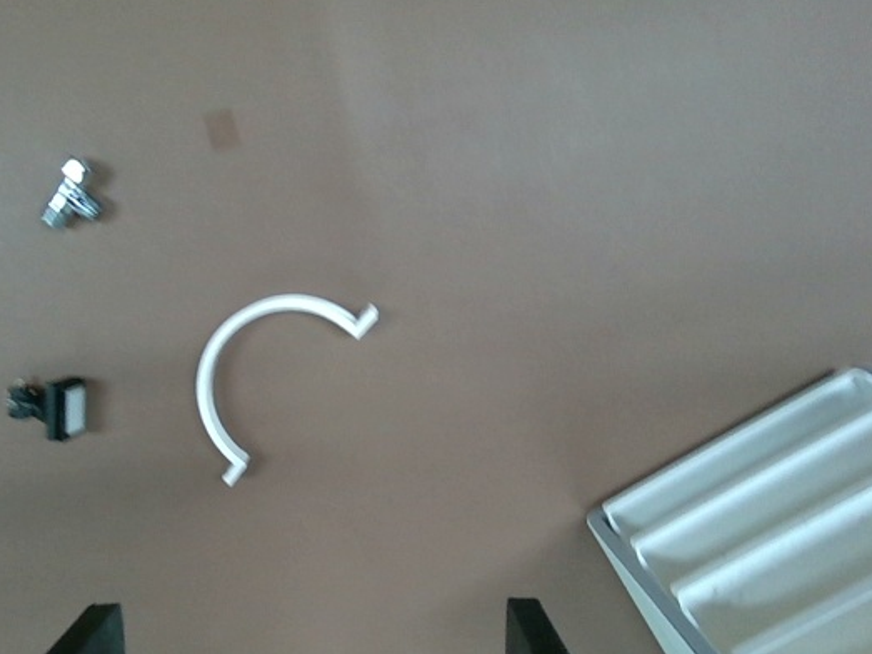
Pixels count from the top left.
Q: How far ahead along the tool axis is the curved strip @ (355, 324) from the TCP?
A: Still 0.386 meters.
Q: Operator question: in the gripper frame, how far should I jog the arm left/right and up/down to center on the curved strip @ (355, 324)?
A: Move the gripper 0.007 meters right and 0.066 meters up.
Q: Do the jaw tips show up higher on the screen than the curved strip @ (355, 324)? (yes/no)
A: No.
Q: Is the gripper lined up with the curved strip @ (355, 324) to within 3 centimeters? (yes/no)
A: no
